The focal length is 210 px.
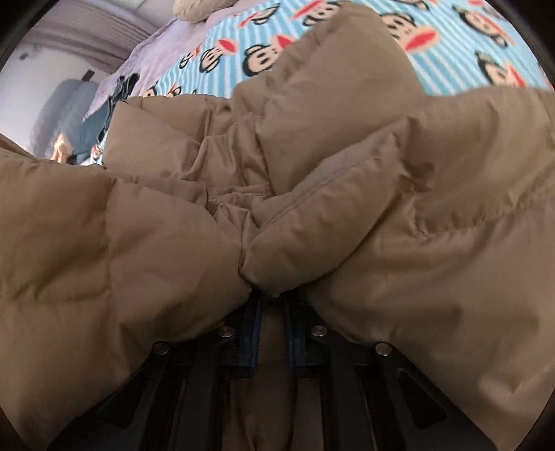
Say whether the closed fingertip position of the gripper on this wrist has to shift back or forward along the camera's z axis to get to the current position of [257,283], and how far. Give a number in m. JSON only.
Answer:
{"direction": "back", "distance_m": 0.037}

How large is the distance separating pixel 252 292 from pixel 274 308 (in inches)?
0.58

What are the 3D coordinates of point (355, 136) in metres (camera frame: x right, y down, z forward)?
(0.041, -0.049, 0.090)

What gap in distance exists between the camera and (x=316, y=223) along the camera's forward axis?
0.080 metres

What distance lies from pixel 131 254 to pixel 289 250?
0.063m

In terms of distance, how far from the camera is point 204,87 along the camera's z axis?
0.685ft

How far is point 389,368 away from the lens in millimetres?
55

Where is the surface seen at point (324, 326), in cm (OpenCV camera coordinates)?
(2.2, 3.7, 8.0)

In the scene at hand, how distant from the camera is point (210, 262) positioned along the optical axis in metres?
0.080

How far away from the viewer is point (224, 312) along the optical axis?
0.282 ft

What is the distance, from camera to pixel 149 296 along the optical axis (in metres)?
0.067

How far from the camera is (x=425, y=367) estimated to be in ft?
0.186

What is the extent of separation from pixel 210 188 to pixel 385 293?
0.366ft

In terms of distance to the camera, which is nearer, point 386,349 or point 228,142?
point 386,349

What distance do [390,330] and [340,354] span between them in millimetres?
27

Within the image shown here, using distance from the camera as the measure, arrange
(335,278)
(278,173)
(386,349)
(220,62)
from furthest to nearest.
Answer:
(220,62) → (278,173) → (335,278) → (386,349)

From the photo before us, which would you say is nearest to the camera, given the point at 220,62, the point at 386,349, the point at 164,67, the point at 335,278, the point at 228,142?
the point at 386,349

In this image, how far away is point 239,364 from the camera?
0.065 metres

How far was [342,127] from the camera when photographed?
92 millimetres

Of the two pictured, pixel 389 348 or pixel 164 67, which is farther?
pixel 164 67

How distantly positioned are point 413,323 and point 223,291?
0.080 metres

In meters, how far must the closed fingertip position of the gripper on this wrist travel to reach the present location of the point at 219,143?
0.110

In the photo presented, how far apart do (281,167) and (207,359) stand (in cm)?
9.8

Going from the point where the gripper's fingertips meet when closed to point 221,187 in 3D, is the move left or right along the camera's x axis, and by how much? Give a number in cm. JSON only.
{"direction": "left", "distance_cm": 3.2}

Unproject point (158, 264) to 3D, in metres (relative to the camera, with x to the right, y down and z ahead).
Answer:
(-0.042, 0.010, 0.071)

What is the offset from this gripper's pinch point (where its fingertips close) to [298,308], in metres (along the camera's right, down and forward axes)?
(0.011, -0.003, -0.035)

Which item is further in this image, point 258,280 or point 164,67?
point 164,67
